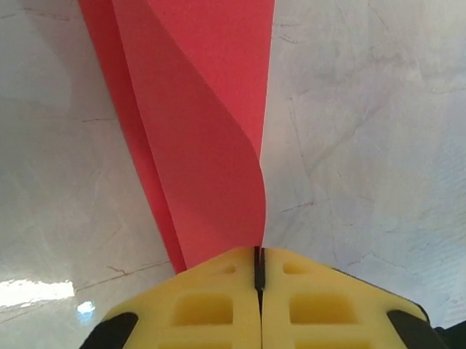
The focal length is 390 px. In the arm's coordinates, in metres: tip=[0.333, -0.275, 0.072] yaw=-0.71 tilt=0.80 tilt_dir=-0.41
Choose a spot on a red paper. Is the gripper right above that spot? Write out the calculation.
Red paper: at (181, 44)
Spot straight below the gripper: (147, 202)
Offset right in the picture: about 0.013 m
Offset up in the picture: about 0.051 m
Picture right, in the arm's axes = (cos(yaw), sin(yaw)) = (cos(-0.71), sin(-0.71)) = (0.758, -0.652)
Picture up, in the arm's axes = (-sin(yaw), cos(yaw)) = (0.652, 0.758)
Move = offset right * picture right + offset up * picture up = 0.013 * (0.758, -0.652) + 0.051 * (0.652, 0.758) = (0.043, 0.030) m
Goal = tip + move = (0.333, -0.275) + (0.043, 0.030) = (0.376, -0.245) m
Length of the move = sqrt(0.043^2 + 0.030^2) = 0.052 m
Lined up (within 0.02 m)? 0.052 >= 0.02, so no
